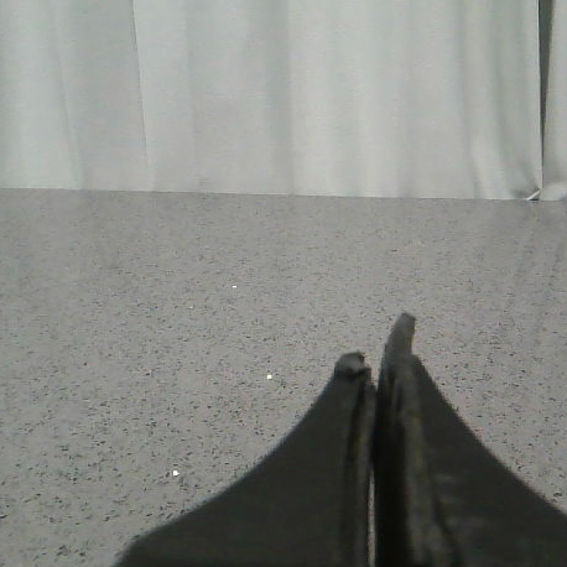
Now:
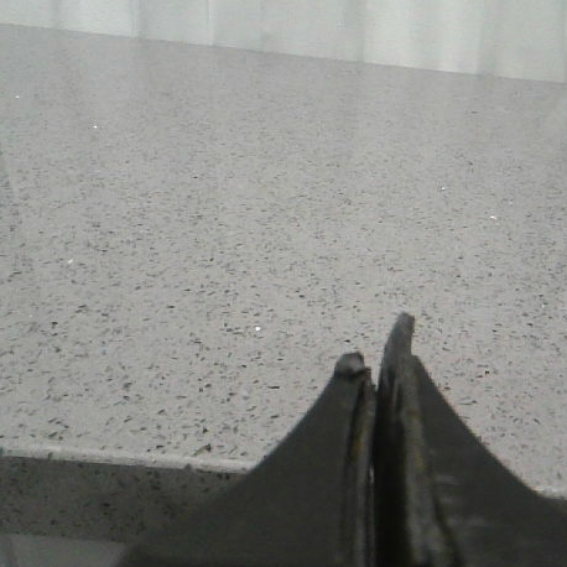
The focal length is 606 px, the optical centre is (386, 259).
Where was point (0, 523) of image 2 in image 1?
out of view
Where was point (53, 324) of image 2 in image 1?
out of view
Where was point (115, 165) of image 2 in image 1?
[75, 369]
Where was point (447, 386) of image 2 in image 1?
out of view
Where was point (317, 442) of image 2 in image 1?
on the gripper
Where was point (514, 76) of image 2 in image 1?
[431, 196]
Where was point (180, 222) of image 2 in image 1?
[138, 433]
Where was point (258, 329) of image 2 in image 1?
hidden
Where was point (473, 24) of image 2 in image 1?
[390, 156]
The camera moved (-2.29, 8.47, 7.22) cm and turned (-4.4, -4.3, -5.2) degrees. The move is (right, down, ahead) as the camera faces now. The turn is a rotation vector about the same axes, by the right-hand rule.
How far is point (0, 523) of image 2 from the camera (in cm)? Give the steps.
Same point in image 1: out of view, so can't triangulate
Estimated depth ≈ 19.1 cm
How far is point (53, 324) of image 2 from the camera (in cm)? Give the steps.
Same point in image 1: out of view, so can't triangulate
Estimated depth ≈ 23.6 cm
